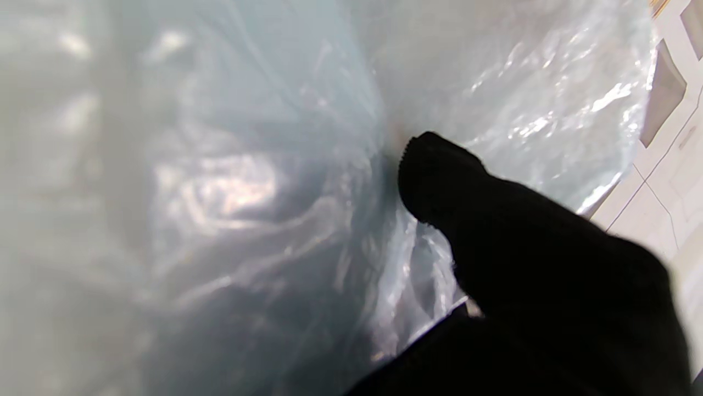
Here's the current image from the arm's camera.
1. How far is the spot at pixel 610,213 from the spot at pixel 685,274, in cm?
~27.7 centimeters
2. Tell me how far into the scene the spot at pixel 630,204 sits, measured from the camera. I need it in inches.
~22.7 inches
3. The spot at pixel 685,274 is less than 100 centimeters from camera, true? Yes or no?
Yes
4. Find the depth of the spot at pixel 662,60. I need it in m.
~0.615 meters
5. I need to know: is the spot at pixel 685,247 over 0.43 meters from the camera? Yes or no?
Yes
